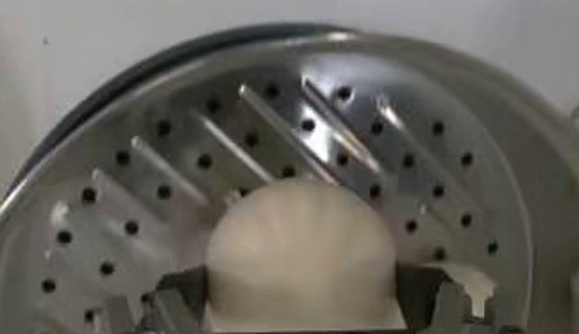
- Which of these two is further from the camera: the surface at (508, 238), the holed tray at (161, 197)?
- The surface at (508, 238) is the farther one.
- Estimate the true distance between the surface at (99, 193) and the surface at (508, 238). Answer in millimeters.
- Around 215 millimeters.
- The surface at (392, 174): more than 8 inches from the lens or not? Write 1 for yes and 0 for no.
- 1
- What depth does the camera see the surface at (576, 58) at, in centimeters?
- About 47.9 centimeters.
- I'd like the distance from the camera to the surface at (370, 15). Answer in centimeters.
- That's 43.0 centimeters.
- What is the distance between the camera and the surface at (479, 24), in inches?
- I'd estimate 17.8 inches.
